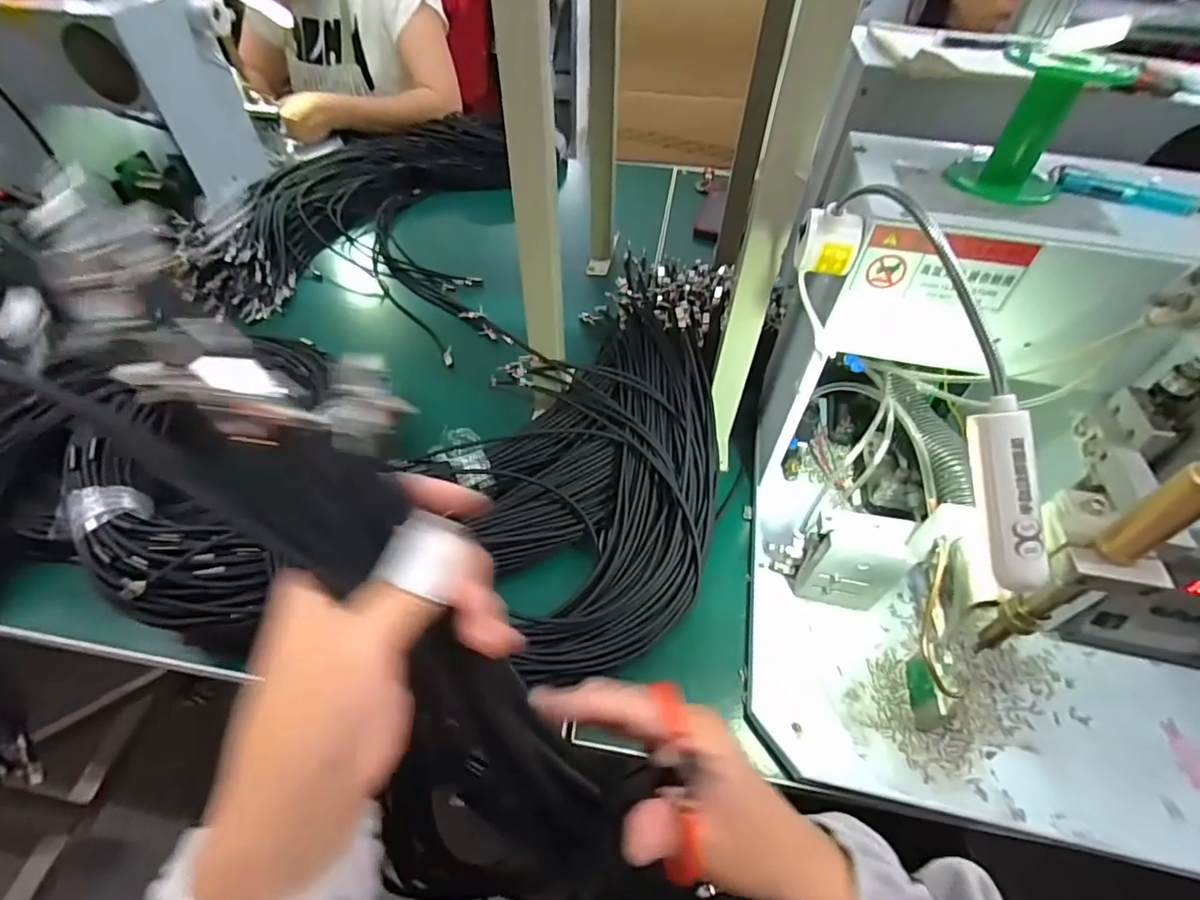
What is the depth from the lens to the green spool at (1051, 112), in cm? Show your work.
Edges: (1081, 52), (1004, 203)
Real span across the view: about 10.8 cm
Apparent span = sqrt((1081 - 1004)^2 + (203 - 52)^2) = 169 px
Focal length: about 550 px
Distance from the camera = focal length * real span / apparent span = 550 * 10.8 / 169 = 35.1 cm
